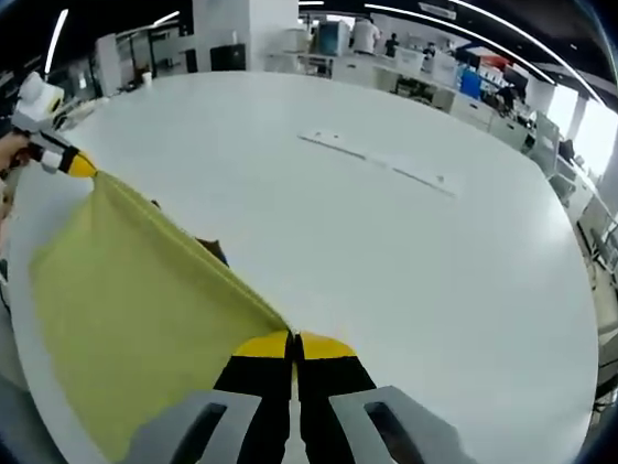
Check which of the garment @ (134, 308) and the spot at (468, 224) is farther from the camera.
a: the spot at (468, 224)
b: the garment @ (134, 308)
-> a: the spot at (468, 224)
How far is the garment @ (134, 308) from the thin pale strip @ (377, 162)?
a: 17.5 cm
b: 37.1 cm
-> b: 37.1 cm
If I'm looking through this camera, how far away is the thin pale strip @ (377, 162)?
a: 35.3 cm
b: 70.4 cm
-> a: 35.3 cm
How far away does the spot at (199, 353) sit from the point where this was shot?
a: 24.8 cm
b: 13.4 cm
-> b: 13.4 cm
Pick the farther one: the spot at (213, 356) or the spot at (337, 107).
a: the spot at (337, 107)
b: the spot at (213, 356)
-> a: the spot at (337, 107)
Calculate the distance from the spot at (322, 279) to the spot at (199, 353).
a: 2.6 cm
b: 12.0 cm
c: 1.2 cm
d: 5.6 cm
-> b: 12.0 cm
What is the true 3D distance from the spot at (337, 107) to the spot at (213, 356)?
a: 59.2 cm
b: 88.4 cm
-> a: 59.2 cm
